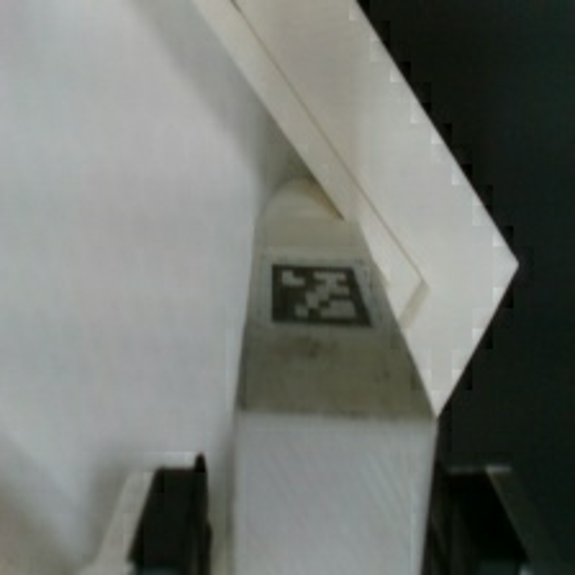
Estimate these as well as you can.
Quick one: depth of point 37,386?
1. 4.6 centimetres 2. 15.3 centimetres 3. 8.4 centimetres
2
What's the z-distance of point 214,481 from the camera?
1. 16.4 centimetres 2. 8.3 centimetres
1
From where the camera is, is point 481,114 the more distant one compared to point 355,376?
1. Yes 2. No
1
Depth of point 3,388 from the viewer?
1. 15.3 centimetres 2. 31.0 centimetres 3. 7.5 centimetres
1
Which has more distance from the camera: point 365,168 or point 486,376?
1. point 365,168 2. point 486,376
2
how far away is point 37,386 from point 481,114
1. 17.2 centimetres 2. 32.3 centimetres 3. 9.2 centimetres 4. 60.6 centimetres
1
